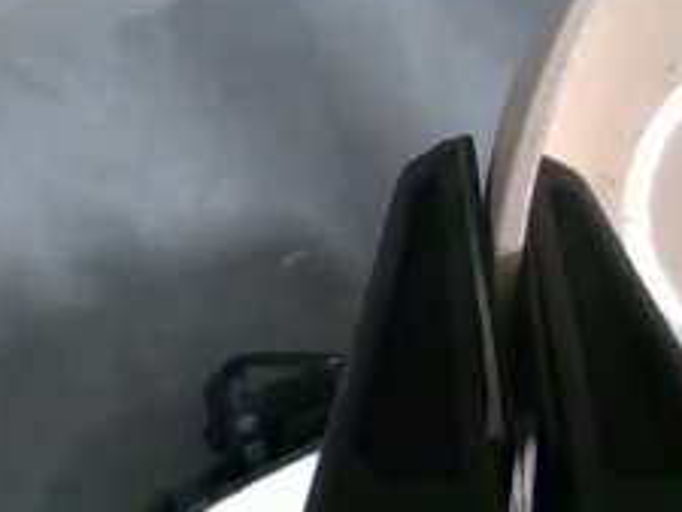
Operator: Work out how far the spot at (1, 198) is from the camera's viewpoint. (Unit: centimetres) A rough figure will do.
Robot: 66 centimetres
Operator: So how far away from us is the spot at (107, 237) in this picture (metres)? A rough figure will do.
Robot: 0.69 metres
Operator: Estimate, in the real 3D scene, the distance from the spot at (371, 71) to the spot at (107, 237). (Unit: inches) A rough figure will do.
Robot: 9 inches
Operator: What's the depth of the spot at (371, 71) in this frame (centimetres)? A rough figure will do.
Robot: 74 centimetres
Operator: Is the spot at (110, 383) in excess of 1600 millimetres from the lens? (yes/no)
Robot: no
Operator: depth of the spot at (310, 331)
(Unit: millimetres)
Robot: 736 millimetres
